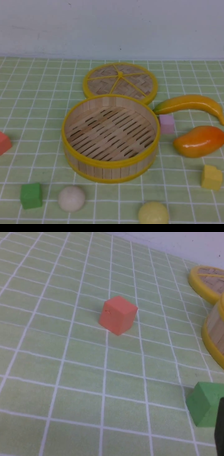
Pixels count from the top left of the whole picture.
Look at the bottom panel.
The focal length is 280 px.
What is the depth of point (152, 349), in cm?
39.6
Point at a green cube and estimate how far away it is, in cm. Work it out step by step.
Position in the image: (205, 405)
Endpoints: (194, 422), (217, 383)
Size in the image = sqrt((217 - 194)**2 + (422 - 383)**2) = 45 px
Actual size ~ 5.2 cm
Depth = focal length * actual size / size in the image = 280 * 5.2 / 45 = 32.4 cm
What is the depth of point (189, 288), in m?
0.64
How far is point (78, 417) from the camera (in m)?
0.27
